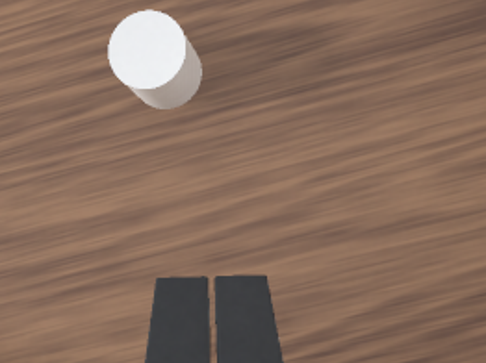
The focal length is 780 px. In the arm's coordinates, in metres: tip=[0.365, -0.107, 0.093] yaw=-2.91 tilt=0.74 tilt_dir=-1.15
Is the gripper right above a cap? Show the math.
Cap: pixel (154, 60)
Where the gripper would land if lowered vertically: (272, 295)
Gap right in the picture ≈ -0.026 m
Gap up in the picture ≈ 0.061 m
Picture right, in the arm's axes = (cos(yaw), sin(yaw)) = (cos(-2.91), sin(-2.91)) = (-0.973, -0.230)
Picture up, in the arm's axes = (-sin(yaw), cos(yaw)) = (0.230, -0.973)
Move = gap right × picture right + gap up × picture up = -0.026 × (-0.973, -0.230) + 0.061 × (0.230, -0.973) = (0.039, -0.053) m
Goal = tip + move = (0.365, -0.107) + (0.039, -0.053) = (0.404, -0.160) m
Length of the move = √(0.039² + (-0.053)²) = 0.066 m
Lined up (within 0.02 m)? 0.066 ≥ 0.02, so no
